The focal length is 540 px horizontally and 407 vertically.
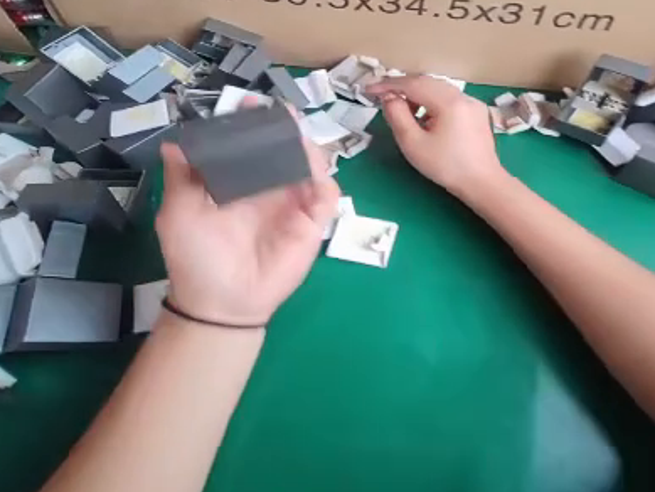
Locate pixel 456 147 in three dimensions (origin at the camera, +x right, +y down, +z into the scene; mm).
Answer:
(85, -84, 340)

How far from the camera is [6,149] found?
1.424ft

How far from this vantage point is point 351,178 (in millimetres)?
421

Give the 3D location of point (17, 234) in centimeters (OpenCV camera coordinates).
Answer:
(-17.4, -1.3, 33.6)

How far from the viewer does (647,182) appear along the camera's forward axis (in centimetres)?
39.3

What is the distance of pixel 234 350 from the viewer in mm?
298

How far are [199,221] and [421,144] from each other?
157 mm

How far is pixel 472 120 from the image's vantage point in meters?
0.337

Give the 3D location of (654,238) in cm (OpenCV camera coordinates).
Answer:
(25.3, -0.6, 40.2)

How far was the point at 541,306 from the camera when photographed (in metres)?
0.349

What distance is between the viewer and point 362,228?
382mm

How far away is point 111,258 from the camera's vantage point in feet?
1.186

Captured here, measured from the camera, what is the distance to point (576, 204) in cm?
43.2
